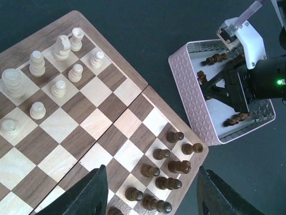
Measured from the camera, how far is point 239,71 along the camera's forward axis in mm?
272

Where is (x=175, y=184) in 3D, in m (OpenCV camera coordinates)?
(0.038, 0.090, 0.243)

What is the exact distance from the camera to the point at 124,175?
0.848ft

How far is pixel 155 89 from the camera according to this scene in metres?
0.339

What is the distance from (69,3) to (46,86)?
14.6 cm

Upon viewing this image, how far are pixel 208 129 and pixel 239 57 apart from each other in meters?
0.185

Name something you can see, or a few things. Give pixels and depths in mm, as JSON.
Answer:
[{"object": "board", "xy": [82, 133], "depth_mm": 248}, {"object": "tin", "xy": [190, 98], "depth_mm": 338}]

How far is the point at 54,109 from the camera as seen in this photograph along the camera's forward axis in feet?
0.791

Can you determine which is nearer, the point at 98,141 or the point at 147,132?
the point at 98,141

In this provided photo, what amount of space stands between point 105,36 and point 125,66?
0.218 ft

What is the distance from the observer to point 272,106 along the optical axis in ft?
1.285

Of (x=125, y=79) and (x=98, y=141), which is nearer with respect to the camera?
(x=98, y=141)

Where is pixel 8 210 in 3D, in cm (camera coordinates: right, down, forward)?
(-12.8, 9.8, 20.1)

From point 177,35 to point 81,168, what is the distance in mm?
291

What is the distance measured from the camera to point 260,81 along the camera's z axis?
271mm

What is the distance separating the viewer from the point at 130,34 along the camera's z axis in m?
0.345

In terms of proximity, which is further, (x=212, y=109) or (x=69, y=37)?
(x=212, y=109)

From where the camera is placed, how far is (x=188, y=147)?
296 mm
